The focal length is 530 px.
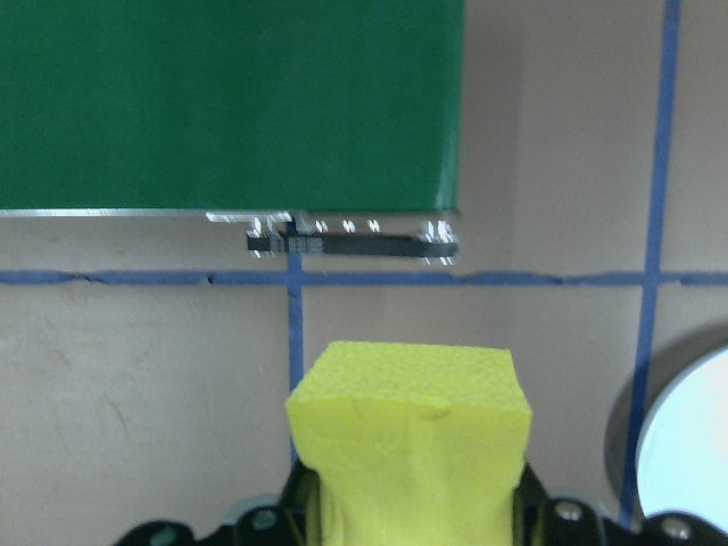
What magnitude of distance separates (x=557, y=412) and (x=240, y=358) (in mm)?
227

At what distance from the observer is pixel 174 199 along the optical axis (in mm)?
277

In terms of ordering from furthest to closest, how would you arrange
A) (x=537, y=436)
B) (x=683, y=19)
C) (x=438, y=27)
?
(x=537, y=436)
(x=683, y=19)
(x=438, y=27)

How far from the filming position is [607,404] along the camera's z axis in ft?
1.22

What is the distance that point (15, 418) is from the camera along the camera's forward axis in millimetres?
381

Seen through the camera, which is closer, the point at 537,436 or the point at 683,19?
the point at 683,19

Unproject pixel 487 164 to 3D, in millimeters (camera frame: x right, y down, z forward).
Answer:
(77, -70, 341)

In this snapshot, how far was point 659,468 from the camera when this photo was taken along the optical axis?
1.228ft

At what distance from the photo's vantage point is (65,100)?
27.0 centimetres

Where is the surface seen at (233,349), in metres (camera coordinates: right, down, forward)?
(-0.094, 0.054, 0.368)

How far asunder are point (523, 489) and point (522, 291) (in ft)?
0.80

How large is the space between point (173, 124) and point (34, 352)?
214 mm

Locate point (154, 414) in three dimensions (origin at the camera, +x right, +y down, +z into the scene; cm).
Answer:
(-15.4, 10.2, 37.8)

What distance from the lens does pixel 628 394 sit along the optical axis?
370mm

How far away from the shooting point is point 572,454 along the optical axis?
1.243 feet

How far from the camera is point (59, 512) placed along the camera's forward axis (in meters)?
0.40

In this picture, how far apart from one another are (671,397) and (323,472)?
328 millimetres

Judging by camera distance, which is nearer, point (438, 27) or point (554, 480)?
point (438, 27)

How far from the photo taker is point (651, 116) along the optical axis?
1.096 feet

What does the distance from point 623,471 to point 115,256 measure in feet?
1.28

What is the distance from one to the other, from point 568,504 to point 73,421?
37.5 cm

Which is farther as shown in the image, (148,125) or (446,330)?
(446,330)

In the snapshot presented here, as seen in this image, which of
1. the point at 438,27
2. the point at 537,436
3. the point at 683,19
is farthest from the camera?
the point at 537,436
